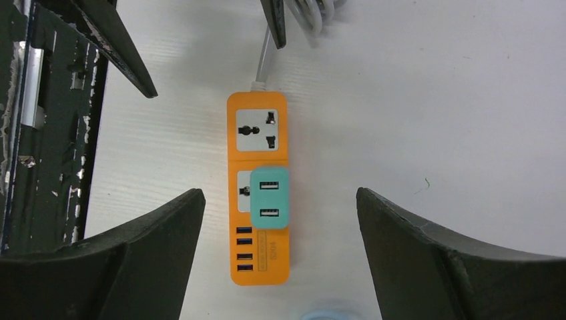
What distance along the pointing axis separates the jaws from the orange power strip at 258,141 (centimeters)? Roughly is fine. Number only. 8
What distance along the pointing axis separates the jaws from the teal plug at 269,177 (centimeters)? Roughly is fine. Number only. 3
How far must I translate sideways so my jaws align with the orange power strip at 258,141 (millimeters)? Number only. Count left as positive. +17
